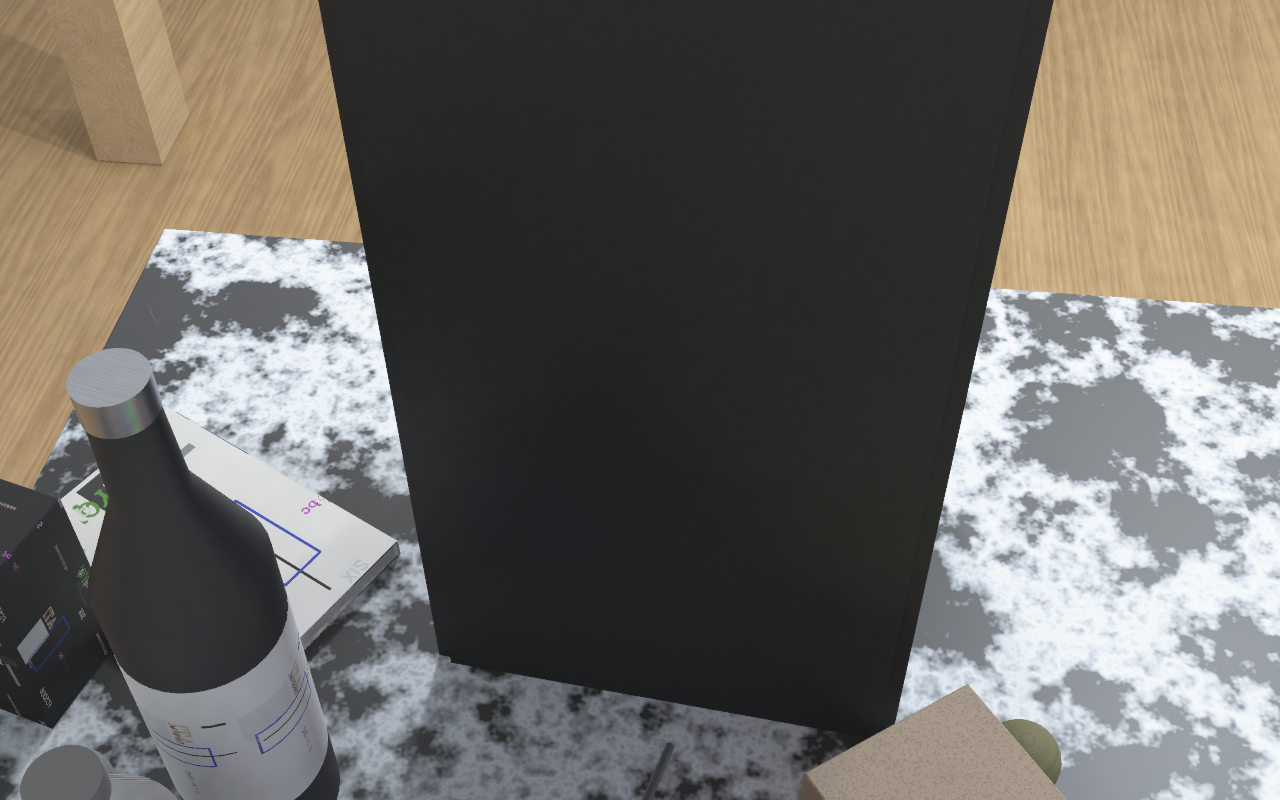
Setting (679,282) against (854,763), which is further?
(854,763)

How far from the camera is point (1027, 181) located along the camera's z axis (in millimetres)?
2330

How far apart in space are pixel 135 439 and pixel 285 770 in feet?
0.707

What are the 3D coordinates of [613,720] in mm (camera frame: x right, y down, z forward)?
(-14, 168, 793)

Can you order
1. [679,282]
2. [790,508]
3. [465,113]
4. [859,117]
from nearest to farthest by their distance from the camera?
[859,117]
[465,113]
[679,282]
[790,508]

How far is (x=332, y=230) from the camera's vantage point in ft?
7.423

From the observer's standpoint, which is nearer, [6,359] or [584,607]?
[584,607]

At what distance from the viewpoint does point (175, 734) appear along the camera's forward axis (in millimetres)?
659

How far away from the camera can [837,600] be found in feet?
2.315

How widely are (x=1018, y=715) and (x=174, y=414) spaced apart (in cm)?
52.7

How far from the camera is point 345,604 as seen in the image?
0.844 meters

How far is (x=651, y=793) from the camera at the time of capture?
75.9 cm

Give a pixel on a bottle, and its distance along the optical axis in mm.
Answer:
[195,606], 602 mm

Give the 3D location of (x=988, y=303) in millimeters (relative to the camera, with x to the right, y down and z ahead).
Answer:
(233, -64, 1009)

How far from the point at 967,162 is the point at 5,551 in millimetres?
488

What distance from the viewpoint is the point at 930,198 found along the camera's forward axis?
20.77 inches

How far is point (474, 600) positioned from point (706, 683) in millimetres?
127

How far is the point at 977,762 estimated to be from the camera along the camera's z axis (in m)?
0.689
